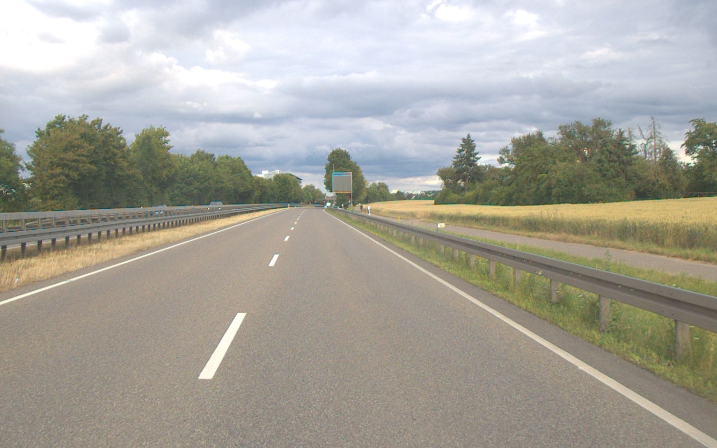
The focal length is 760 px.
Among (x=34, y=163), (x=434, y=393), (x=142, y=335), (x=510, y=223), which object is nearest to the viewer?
(x=434, y=393)

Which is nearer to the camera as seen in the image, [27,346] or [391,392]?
[391,392]

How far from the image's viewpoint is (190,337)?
8.59 metres

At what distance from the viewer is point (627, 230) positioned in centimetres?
3003

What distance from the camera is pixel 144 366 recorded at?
7.01 m

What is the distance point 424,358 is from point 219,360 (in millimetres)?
2013

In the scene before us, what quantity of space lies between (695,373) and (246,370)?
163 inches

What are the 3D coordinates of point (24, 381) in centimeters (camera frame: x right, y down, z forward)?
(-285, 128, 639)

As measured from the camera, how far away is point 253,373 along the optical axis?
270 inches

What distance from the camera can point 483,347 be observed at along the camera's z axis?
8107 millimetres

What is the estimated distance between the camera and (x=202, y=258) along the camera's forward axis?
66.9 ft

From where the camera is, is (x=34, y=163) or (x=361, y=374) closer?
(x=361, y=374)

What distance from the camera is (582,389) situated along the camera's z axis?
21.0 ft

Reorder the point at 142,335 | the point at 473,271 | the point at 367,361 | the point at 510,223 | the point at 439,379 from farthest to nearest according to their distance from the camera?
the point at 510,223 → the point at 473,271 → the point at 142,335 → the point at 367,361 → the point at 439,379

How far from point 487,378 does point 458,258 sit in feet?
42.3

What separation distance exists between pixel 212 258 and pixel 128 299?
345 inches

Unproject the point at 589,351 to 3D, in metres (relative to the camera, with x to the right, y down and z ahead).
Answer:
(2.41, 1.27, 8.02)

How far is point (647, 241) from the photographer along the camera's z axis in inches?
1072

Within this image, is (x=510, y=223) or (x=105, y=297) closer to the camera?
(x=105, y=297)

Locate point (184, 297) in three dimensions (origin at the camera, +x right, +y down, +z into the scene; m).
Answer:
(-2.80, 1.13, 12.14)

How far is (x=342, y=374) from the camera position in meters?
6.87

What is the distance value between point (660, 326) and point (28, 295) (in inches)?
367

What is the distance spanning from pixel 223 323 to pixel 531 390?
14.7ft
